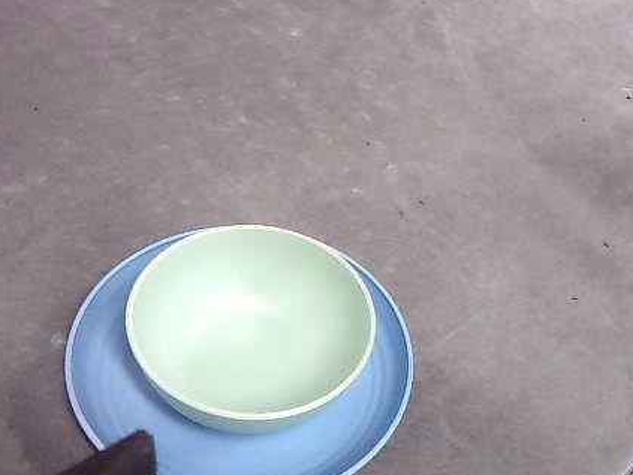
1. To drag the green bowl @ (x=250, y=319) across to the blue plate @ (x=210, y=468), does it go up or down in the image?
down
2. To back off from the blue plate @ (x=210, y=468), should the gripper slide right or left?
right
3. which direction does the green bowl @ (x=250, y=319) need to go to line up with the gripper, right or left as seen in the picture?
right
